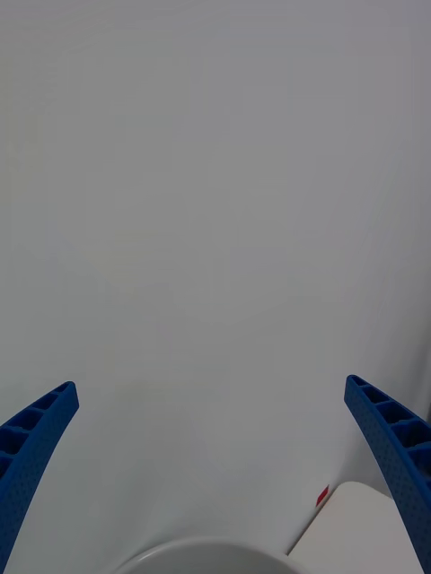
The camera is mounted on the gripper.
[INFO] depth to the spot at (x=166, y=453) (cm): 25.9
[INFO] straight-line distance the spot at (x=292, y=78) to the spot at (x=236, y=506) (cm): 39.7
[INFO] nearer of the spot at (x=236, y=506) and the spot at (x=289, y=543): spot at (x=236, y=506)
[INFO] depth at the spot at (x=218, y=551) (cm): 27.2
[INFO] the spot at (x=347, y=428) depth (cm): 56.8
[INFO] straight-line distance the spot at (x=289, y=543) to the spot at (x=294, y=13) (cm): 62.6
